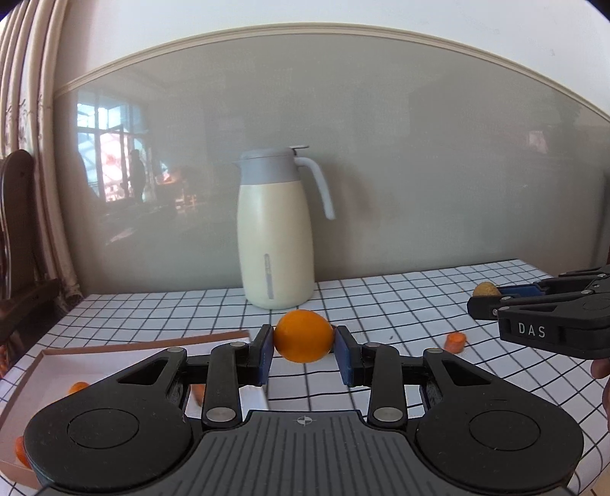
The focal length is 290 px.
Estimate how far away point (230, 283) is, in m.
0.63
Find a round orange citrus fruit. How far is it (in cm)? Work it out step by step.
Position in the image: (304, 336)
Opposite edges: (291, 361), (315, 312)
Size in the image = √((315 - 291)² + (361 - 312)²) = 55 px
Actual size ≈ 2.8 cm
Distance from the camera = focal length × actual size / size in the image = 290 × 2.8 / 55 = 14.8 cm
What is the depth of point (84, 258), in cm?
58.1
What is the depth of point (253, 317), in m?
0.48
